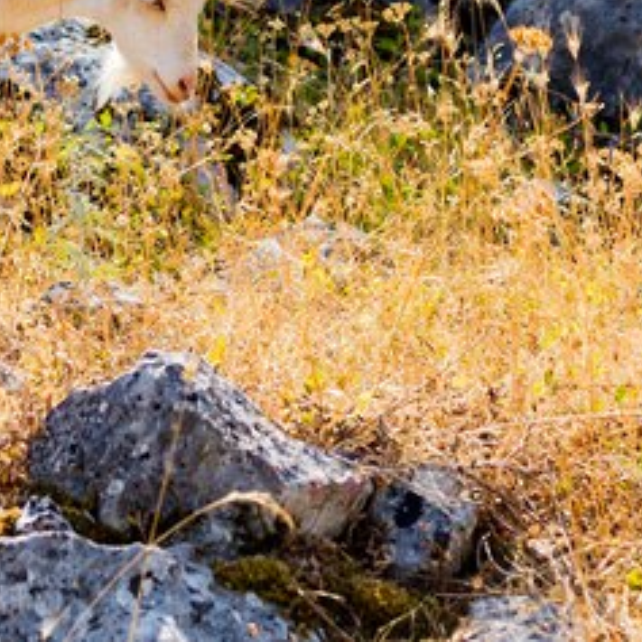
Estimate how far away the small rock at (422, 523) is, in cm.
820.3
